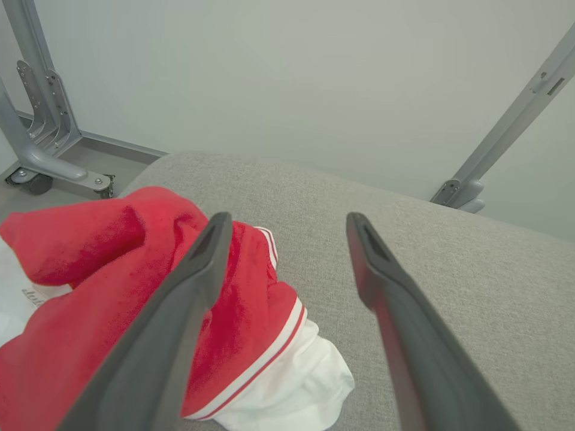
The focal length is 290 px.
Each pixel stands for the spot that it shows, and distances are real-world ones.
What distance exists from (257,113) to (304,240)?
37.9 cm

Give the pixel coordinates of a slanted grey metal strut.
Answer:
[520,113]

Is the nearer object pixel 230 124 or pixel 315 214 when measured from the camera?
pixel 315 214

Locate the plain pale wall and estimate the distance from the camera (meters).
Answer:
(285, 72), 0.511 meters

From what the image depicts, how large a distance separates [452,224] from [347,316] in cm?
18.7

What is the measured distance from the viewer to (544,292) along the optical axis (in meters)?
0.306

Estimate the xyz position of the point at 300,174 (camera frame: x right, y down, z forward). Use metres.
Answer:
(0.015, -0.049, 0.345)

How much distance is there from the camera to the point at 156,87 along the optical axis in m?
0.553

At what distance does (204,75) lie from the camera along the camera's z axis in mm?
526

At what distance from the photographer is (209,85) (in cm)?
54.0

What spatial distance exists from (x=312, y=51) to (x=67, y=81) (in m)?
0.495

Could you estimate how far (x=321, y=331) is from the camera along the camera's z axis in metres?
0.235

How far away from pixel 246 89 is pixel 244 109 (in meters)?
0.041

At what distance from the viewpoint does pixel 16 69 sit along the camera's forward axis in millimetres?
526

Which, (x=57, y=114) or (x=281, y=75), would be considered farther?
(x=57, y=114)

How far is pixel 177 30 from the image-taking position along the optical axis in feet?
1.535

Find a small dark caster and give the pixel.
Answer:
(32, 181)

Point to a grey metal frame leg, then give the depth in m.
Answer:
(11, 115), 0.537 m

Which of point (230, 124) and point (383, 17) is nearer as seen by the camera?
point (383, 17)

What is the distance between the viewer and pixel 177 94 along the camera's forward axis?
1.840ft

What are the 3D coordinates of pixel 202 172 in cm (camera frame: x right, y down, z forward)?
(-9.3, -4.7, 31.8)
